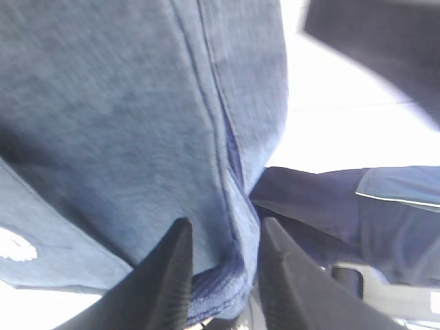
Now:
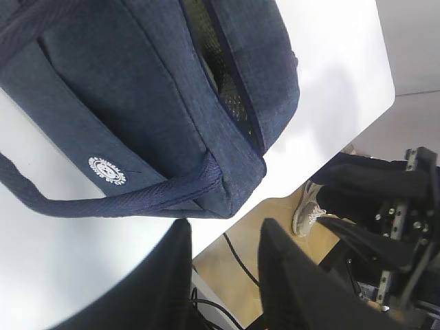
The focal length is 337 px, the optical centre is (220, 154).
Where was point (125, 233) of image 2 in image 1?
[34, 315]
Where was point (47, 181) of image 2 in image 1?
out of view
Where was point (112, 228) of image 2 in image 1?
[14, 311]
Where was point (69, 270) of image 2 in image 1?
out of view
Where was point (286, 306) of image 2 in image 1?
on the gripper
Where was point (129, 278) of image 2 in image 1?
on the gripper
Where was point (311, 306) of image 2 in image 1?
on the gripper
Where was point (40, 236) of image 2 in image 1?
out of view
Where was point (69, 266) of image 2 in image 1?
out of view
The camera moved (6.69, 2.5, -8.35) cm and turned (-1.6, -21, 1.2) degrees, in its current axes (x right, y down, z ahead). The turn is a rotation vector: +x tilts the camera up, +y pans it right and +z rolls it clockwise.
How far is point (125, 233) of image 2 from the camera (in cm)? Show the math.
Match in image 1: (34, 315)
Lens distortion: small
With the camera's turn undone = (34, 315) rotated by (1.6, 21, -1.2) degrees = (177, 288)
Shift in y = 288 - 233 = 55 px
Pixels from centre = 288 - 154 = 134 px
Depth = (focal length * move down - pixels from centre * move ahead) / shift = (337 * 2.5 - 134 * (-8.35)) / 55 = (842.5 - (-1118.9)) / 55 = 1961.4 / 55 = 35.7 cm
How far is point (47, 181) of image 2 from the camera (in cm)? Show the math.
Match in image 1: out of view, so can't triangulate
Estimated depth: about 31.2 cm
